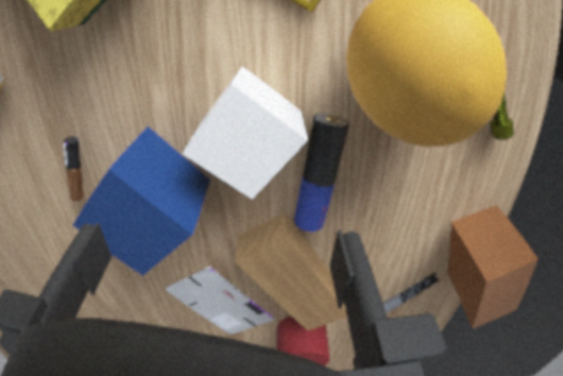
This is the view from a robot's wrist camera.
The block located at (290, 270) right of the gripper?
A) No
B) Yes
B)
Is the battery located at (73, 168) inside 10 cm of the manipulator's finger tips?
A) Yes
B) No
B)
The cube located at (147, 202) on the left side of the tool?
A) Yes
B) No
A)
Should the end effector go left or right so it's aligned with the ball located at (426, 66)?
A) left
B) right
B)
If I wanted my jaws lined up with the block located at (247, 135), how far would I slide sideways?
Right by 0.012 m
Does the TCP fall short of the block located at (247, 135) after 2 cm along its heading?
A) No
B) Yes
B)
